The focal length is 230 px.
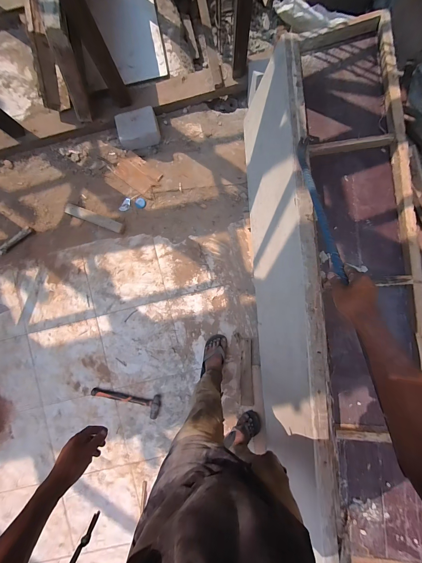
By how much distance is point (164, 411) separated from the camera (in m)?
1.232

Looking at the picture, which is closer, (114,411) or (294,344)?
(294,344)

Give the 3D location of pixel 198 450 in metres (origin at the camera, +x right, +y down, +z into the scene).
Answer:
(-0.031, 0.403, 0.560)

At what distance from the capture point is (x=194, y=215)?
4.051ft

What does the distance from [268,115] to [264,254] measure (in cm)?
52.0

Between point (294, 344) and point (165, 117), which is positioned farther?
point (165, 117)

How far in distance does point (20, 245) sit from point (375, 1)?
7.040 feet

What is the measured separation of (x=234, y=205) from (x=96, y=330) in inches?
38.95

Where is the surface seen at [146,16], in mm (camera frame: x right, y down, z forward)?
(-331, -1349, 1196)

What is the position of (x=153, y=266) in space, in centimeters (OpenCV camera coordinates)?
(-30.8, -8.3, 126.5)

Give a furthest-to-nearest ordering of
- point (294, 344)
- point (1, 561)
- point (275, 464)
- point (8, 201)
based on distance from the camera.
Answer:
1. point (8, 201)
2. point (294, 344)
3. point (275, 464)
4. point (1, 561)

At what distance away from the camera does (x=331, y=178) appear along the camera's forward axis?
1.029 metres

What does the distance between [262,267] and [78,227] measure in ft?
3.331

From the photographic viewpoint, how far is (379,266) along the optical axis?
3.213ft

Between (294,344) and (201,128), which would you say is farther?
(201,128)

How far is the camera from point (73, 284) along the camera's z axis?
50.12 inches

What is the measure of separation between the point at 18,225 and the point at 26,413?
0.998 metres

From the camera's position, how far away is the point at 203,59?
136.8 centimetres

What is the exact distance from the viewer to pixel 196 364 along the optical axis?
123.6cm

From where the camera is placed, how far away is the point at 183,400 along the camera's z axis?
122.5 centimetres

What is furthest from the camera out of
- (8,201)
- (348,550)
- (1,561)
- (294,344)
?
(8,201)

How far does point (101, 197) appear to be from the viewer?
1.270 metres

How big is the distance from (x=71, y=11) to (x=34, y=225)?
0.928 metres
